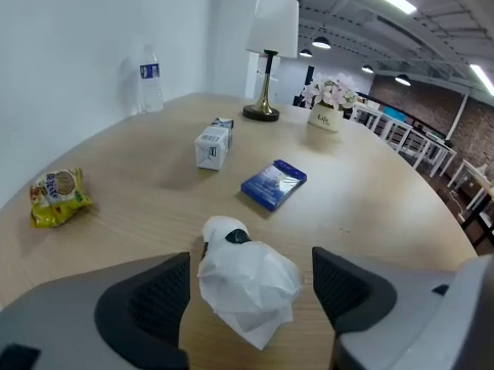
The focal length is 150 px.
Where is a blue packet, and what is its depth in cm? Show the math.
Pixel: (273, 182)
Edges: (261, 170), (288, 198)
Apparent span = sqrt((288 - 261)**2 + (198 - 170)**2) = 39 px
Real span ~ 5.8 cm
Distance = focal length * real span / apparent span = 150 * 5.8 / 39 = 22.3 cm
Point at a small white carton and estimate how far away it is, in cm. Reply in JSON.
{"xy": [215, 144], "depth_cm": 22.3}
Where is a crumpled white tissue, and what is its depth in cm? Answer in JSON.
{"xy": [245, 279], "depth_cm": 7.0}
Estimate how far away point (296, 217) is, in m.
0.190
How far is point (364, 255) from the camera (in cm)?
15.1
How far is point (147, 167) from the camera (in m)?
0.230
